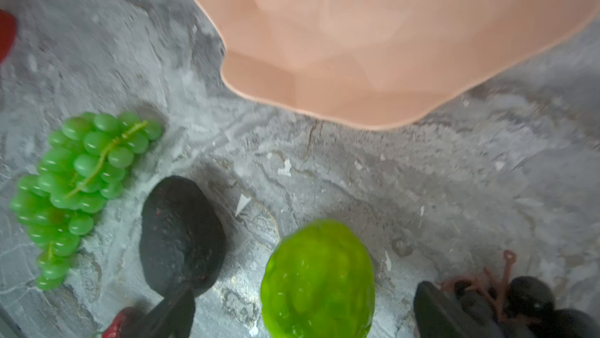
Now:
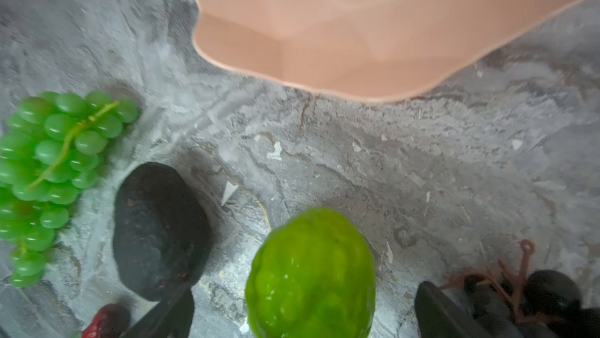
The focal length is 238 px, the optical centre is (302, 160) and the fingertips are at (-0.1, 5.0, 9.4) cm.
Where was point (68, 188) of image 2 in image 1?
[96, 198]
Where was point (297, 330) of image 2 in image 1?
[307, 321]
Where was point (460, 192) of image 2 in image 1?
[451, 207]
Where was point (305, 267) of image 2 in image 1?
[313, 268]
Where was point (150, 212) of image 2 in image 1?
[175, 220]
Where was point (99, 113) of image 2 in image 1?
[130, 131]
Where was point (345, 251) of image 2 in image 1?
[348, 255]
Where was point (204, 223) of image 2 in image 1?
[220, 232]
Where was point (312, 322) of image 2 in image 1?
[319, 314]
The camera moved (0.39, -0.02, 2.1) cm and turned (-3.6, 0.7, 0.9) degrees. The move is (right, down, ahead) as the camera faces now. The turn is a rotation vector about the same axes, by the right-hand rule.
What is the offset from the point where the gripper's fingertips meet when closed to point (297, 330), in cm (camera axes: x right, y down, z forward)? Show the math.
Match in image 1: (307, 321)
Lens distortion: small
Without the rotation = (307, 321) rotated by (3.6, -0.7, -0.9) degrees = (306, 300)
Parallax in y = 300 - 330 = -30 px
Pixels from centre = 300 - 160 = 140 px
Depth = (focal length * move down - pixels from centre * move ahead) / parallax = (238 * (-0.02) - 140 * 2.1) / (-30) = (-4.76 - 294) / (-30) = -298.76 / (-30) = 10.0 cm
Right of the camera ~ -0.2 cm
Down from the camera ~ 6.7 cm
Offset = (right, down, depth) - fingertips = (-0.2, 6.7, 10.0) - (-0.1, 5.0, 9.4) = (-0.1, 1.7, 0.6) cm
Between the fingers? maybe
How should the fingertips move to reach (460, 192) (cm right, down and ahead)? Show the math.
Match in image 1: (451, 207)
Lens distortion: small
Without the rotation = (451, 207) rotated by (3.6, -0.7, -0.9) degrees = (446, 189)
Parallax in x = 446 - 460 = -14 px
Pixels from centre = 446 - 302 = 144 px
Depth = (focal length * move right - pixels from centre * move ahead) / parallax = (238 * 0.39 - 144 * 2.1) / (-14) = (92.82 - 302.4) / (-14) = -209.58 / (-14) = 15.0 cm
Right of the camera ~ 10.1 cm
Down from the camera ~ 1.9 cm
Offset = (right, down, depth) - fingertips = (10.1, 1.9, 15.0) - (-0.1, 5.0, 9.4) = (10.2, -3.1, 5.6) cm
Between the fingers? no
